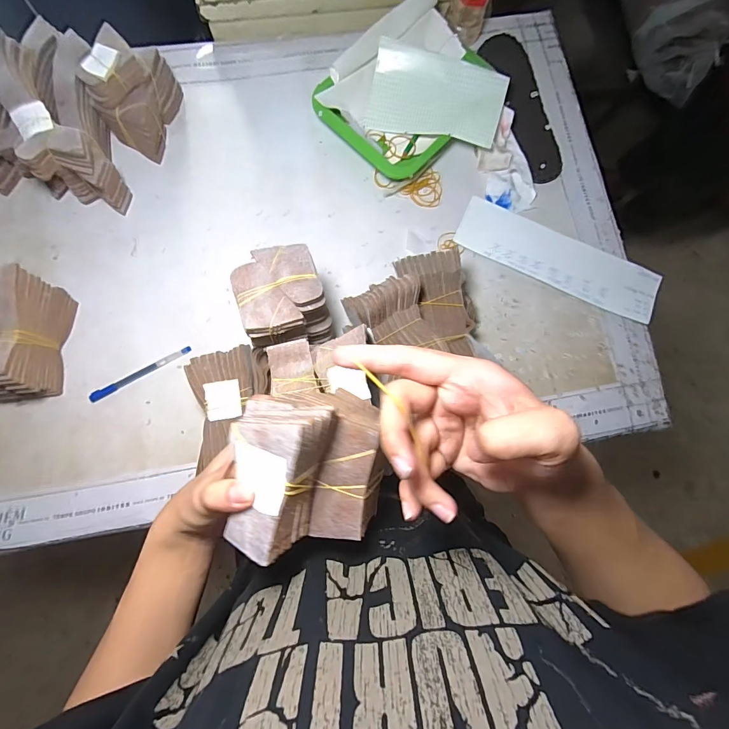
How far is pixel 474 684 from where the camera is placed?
0.648 ft

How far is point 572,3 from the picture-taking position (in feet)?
6.21

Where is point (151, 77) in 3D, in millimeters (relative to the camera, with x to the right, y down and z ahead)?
(-300, -405, 537)

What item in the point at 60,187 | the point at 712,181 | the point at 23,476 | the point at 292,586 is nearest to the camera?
the point at 292,586

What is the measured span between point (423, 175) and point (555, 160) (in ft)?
0.73

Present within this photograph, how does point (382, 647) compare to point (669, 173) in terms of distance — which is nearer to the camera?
point (382, 647)

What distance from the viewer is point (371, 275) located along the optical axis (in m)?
0.57

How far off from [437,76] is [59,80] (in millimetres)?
532

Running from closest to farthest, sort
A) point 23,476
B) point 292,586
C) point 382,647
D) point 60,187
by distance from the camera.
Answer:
point 382,647, point 292,586, point 23,476, point 60,187

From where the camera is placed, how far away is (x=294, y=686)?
204mm

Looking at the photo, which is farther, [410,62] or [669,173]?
[669,173]

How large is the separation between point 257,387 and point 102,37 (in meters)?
0.50

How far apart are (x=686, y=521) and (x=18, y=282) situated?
6.794 ft

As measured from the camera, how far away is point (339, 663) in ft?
0.71

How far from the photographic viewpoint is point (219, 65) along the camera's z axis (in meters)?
0.62

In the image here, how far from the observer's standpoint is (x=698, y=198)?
4.925ft

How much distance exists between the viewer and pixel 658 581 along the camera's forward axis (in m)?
0.29

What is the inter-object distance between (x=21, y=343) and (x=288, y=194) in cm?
39.8

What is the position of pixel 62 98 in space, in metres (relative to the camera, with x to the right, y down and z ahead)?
(-0.400, -0.352, 0.505)

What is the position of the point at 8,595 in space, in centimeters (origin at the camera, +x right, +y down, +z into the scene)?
(-124.1, 80.4, 132.7)

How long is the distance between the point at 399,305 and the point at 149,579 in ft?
1.22

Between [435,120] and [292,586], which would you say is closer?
[292,586]

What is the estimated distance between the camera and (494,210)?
0.61 metres
